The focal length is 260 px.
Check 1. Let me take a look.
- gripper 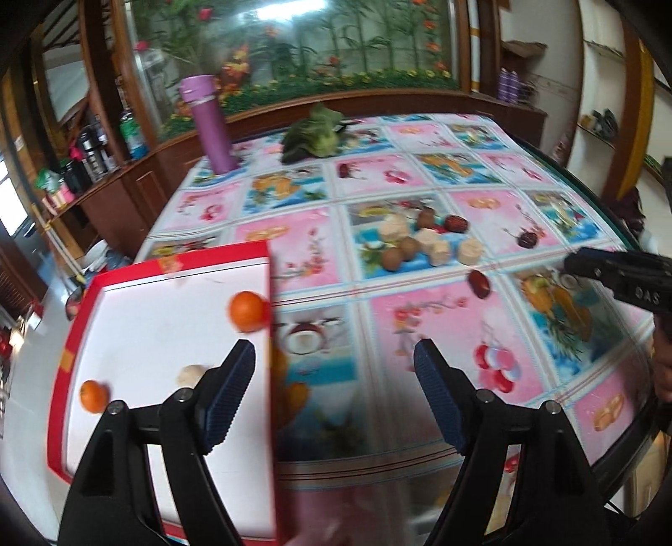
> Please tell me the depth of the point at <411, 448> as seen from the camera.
about 0.135 meters
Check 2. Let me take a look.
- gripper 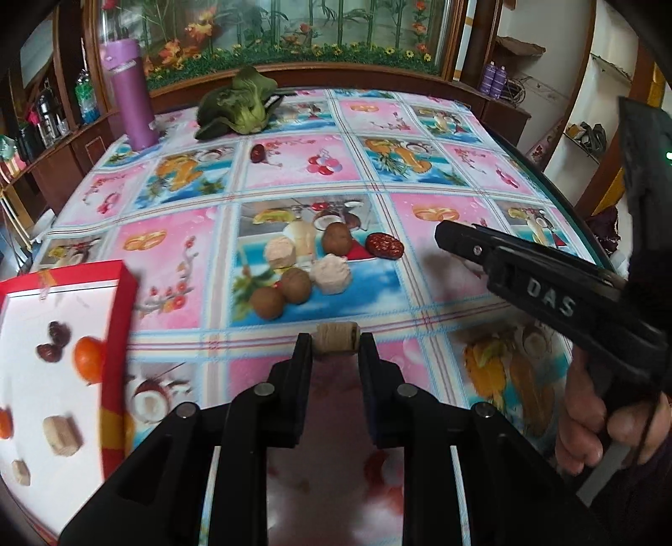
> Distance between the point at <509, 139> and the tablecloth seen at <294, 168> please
about 1.622 meters
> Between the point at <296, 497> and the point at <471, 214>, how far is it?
about 0.292 meters
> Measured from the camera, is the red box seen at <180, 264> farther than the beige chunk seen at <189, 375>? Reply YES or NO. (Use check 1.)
YES
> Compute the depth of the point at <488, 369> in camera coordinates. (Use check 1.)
about 0.161 meters
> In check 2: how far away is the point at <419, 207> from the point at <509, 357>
about 0.163 meters
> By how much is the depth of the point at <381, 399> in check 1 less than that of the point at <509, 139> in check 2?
0.999 meters
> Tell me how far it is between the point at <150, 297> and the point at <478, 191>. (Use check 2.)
about 0.367 meters
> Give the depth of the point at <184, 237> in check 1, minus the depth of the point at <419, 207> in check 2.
0.085 meters
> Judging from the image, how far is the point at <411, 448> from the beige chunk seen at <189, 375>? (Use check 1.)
about 0.162 meters
